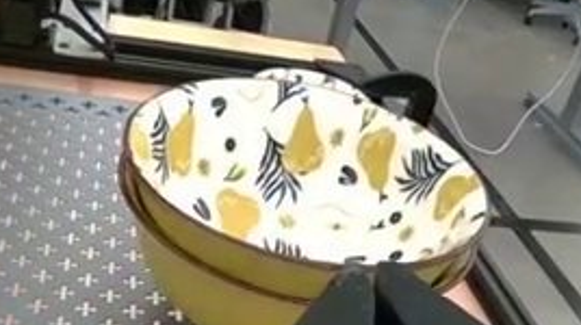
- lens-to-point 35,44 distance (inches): 27.0
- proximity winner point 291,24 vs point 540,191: point 540,191
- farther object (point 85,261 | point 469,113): point 469,113
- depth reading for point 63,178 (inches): 12.2
